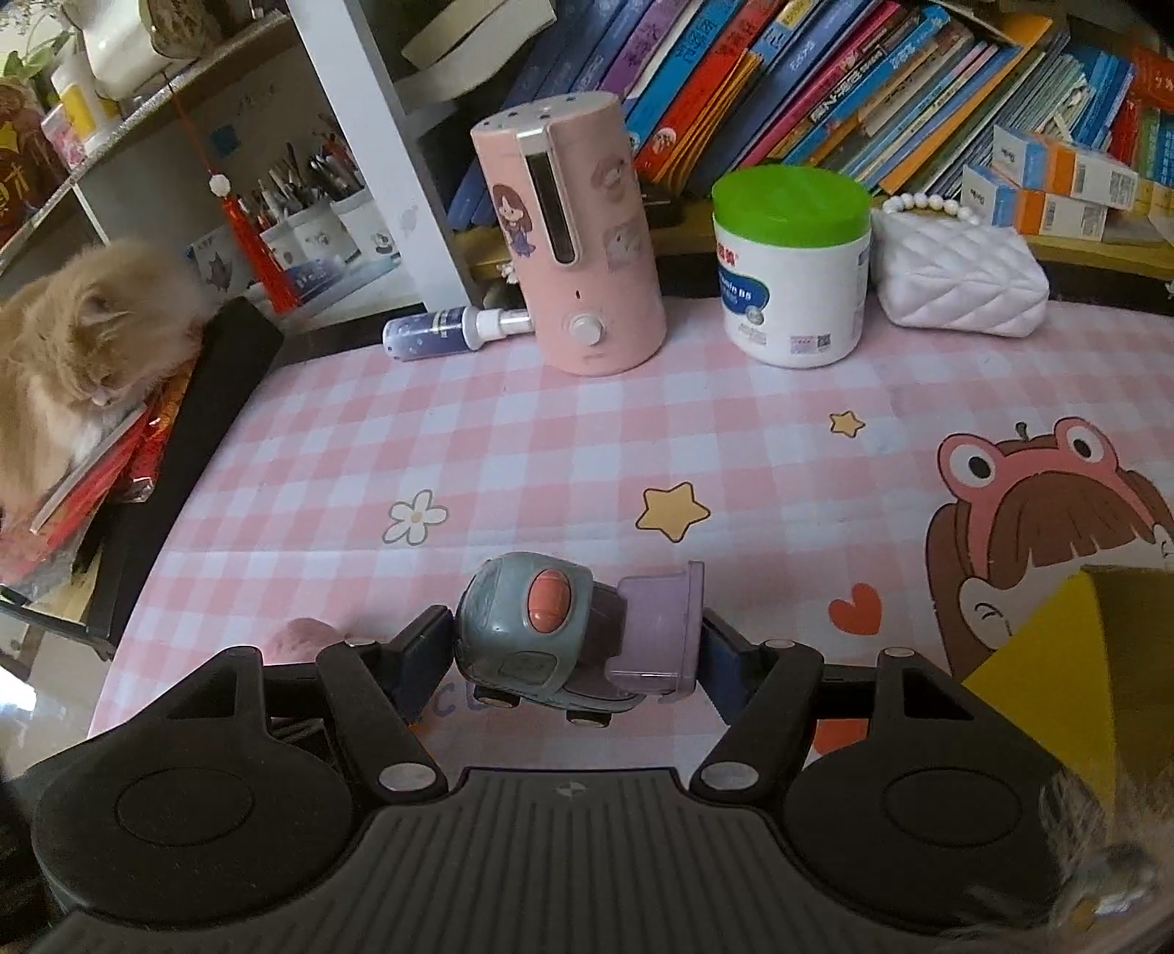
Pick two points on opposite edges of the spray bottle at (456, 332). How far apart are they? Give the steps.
Actual size: about 3.4 cm
Edge pixels: (453, 308), (460, 354)
Size in the image = sqrt((460 - 453)^2 + (354 - 308)^2) = 47 px
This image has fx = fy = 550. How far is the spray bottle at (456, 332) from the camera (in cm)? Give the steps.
Depth = focal length * actual size / size in the image = 550 * 3.4 / 47 = 39.8 cm
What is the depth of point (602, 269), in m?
0.280
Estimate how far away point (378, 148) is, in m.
0.302
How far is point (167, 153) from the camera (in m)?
0.469
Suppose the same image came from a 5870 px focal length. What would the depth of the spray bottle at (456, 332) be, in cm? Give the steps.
Depth = focal length * actual size / size in the image = 5870 * 3.4 / 47 = 424.6 cm
